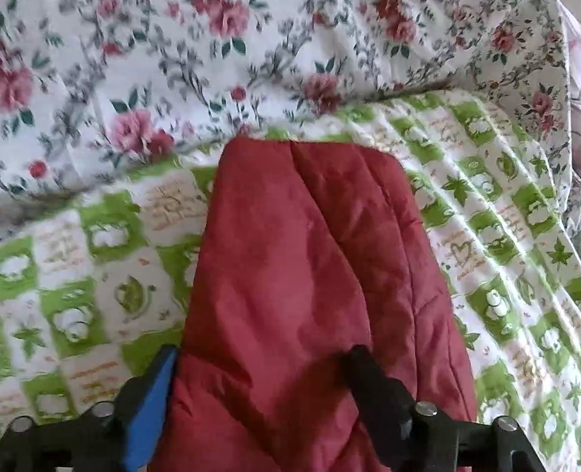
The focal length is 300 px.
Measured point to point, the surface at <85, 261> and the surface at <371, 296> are 0.160 meters apart.
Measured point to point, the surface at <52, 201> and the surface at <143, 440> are 0.160 meters apart.
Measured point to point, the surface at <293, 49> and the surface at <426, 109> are 0.128 meters apart.
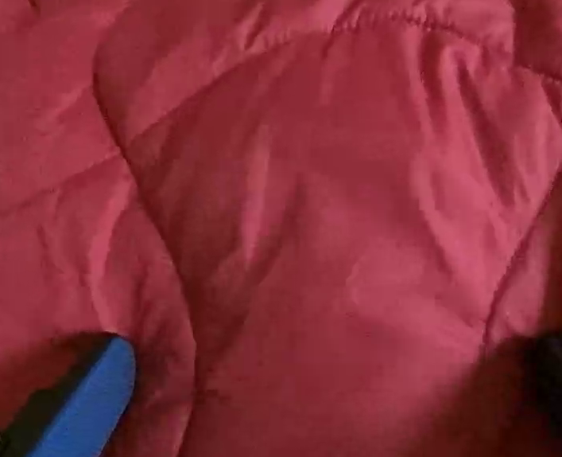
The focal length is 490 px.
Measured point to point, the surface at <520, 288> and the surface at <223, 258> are 0.064 meters apart.
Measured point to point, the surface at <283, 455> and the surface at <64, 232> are 0.075 meters apart.
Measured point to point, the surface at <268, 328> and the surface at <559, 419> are 0.061 meters apart.
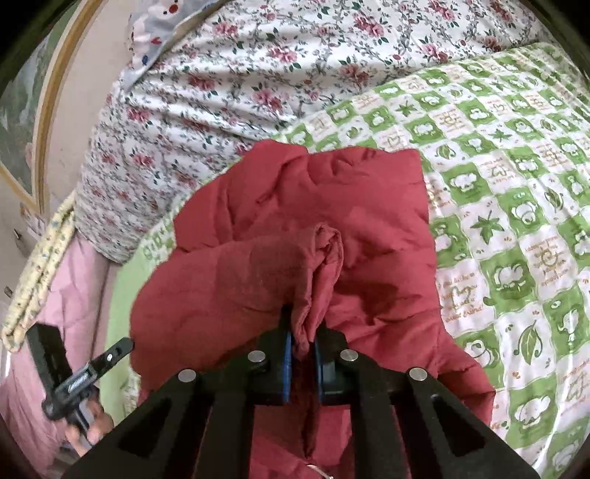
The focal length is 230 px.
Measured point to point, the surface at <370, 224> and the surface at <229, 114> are 0.329 meters apart.
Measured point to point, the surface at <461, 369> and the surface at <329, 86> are 0.379 meters apart.
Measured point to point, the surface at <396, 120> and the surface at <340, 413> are 0.307 meters apart.
